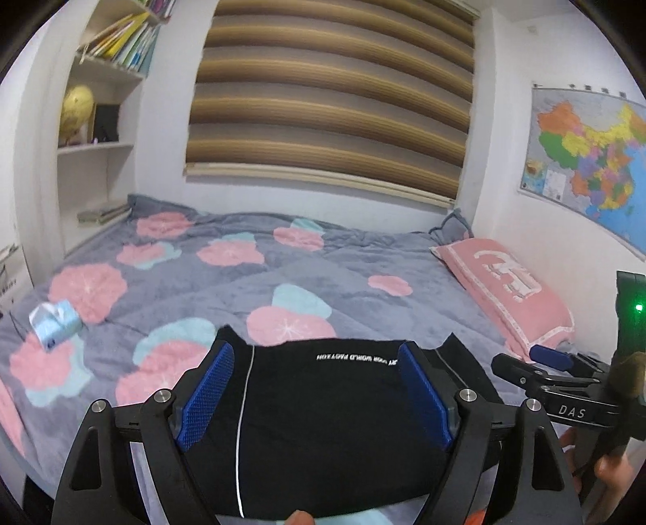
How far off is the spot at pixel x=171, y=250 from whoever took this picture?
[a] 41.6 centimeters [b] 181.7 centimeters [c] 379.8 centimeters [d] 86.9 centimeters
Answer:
d
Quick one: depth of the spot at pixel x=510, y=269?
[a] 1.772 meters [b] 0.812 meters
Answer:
b
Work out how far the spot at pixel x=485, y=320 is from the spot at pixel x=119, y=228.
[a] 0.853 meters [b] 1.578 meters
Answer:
b
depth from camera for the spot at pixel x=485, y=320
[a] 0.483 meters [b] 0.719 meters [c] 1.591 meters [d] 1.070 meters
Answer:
b
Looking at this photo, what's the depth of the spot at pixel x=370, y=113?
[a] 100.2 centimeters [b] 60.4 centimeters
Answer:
a
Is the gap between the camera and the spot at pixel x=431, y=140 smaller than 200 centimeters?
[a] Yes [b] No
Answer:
a
